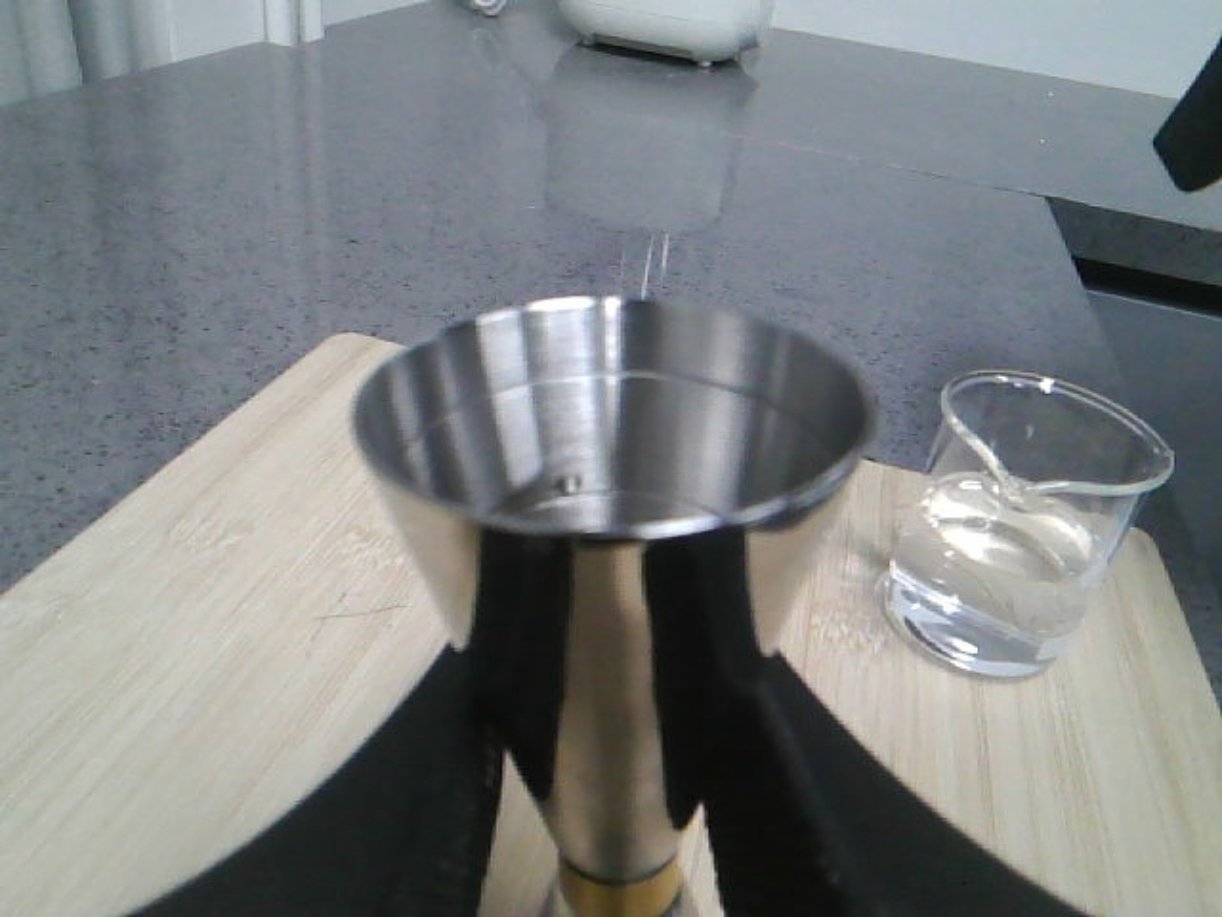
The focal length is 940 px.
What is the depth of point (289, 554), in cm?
23.5
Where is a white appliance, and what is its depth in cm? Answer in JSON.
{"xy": [697, 29], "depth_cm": 89.6}
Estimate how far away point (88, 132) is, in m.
0.535
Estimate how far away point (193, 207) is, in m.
0.464
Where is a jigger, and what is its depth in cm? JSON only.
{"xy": [592, 463], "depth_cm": 10.9}
